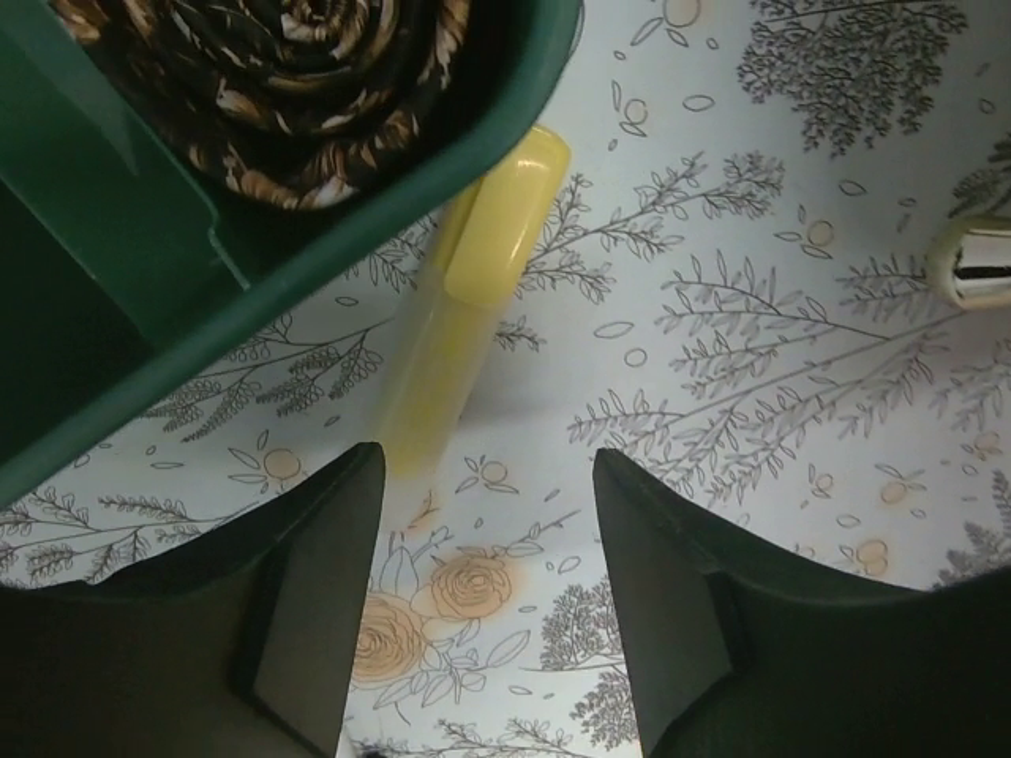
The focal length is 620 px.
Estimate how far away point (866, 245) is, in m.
0.176
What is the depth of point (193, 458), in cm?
18.2
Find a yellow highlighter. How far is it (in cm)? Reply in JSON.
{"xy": [490, 229], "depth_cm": 14.8}
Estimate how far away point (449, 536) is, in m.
0.199
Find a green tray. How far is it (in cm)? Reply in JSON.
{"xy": [142, 269], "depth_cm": 15.7}
